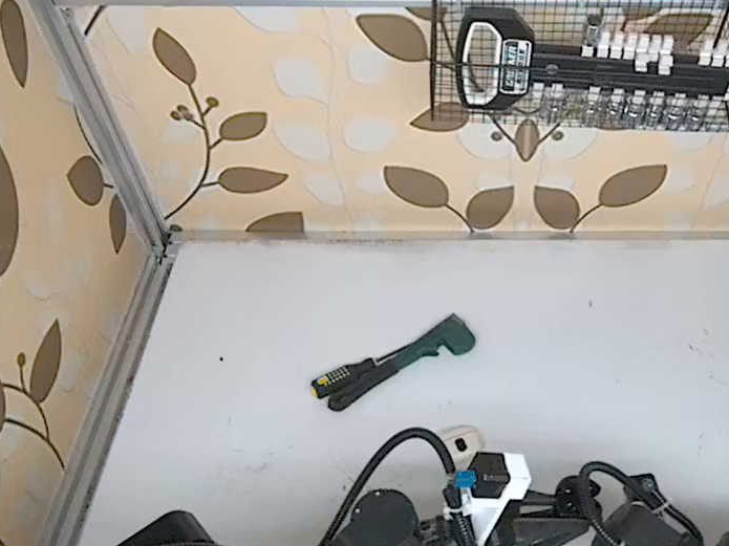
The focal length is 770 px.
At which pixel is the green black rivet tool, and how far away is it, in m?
(453, 337), 1.086 m
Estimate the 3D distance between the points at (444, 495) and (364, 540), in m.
0.08
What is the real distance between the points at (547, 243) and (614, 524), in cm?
61.7
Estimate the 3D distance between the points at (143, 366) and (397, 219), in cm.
43.6
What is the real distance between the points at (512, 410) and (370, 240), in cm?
37.9
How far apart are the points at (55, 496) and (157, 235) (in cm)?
43.8
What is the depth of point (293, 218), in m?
1.24
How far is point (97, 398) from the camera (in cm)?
110.0
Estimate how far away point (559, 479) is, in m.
0.73
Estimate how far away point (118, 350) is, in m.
1.15
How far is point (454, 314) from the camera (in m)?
1.11
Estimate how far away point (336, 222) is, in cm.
124.0
